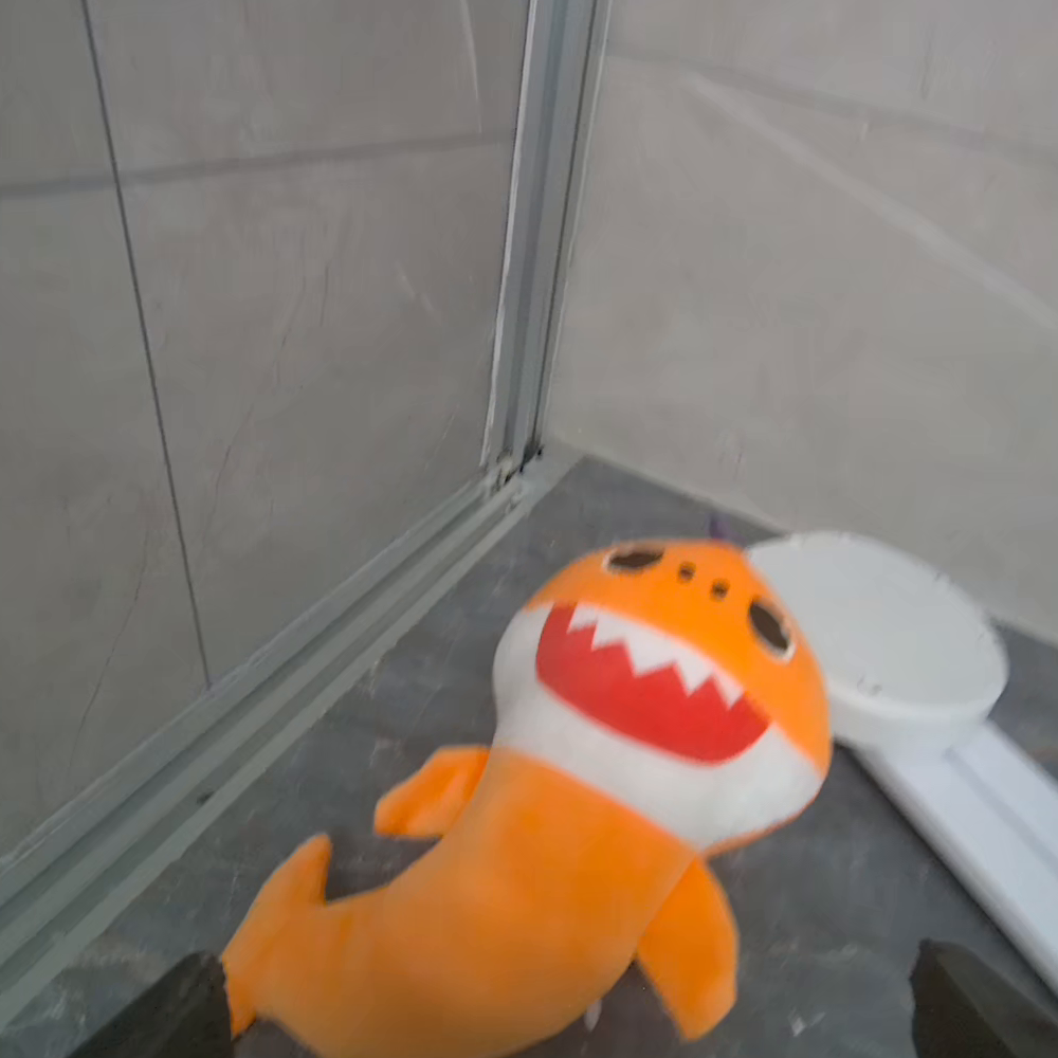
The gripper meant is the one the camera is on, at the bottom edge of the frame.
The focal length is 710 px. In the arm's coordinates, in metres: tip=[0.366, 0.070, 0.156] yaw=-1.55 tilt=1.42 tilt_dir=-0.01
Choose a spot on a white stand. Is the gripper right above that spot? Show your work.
White stand: pixel (915, 646)
Going straight down, the gripper lands: below the picture
Error right in the picture ~ 0.167 m
Error up in the picture ~ 0.194 m
Picture right, in the arm's axes = (cos(yaw), sin(yaw)) = (cos(-1.55), sin(-1.55)) = (0.021, -1.000)
Picture up, in the arm's axes = (-sin(yaw), cos(yaw)) = (1.000, 0.021)
Move = error right * picture right + error up * picture up = 0.167 * (0.021, -1.000) + 0.194 * (1.000, 0.021) = (0.198, -0.163) m
Goal = tip + move = (0.366, 0.070) + (0.198, -0.163) = (0.564, -0.093) m
Length of the move = sqrt(0.198**2 + (-0.163)**2) = 0.256 m
Lined up (within 0.02 m)? 0.256 >= 0.02, so no
